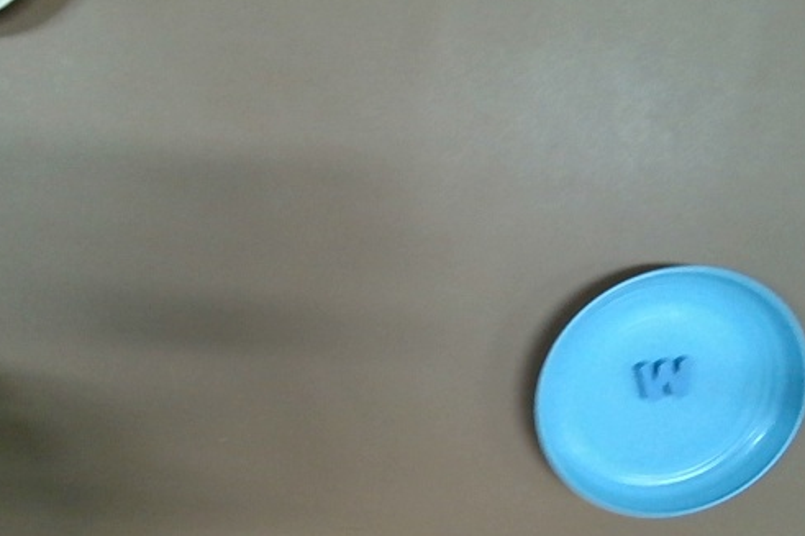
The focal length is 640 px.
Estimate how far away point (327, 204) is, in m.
0.449
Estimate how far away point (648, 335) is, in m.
0.465
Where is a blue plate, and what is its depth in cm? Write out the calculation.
Pixel: (674, 384)
Opposite edges: (574, 490), (772, 292)
Apparent span = √((772 − 574)² + (490 − 292)²) = 280 px
Real span ≈ 19.8 cm
Depth = focal length × real span ÷ apparent span = 640 × 19.8 ÷ 280 = 45.3 cm
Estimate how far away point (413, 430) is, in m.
0.502
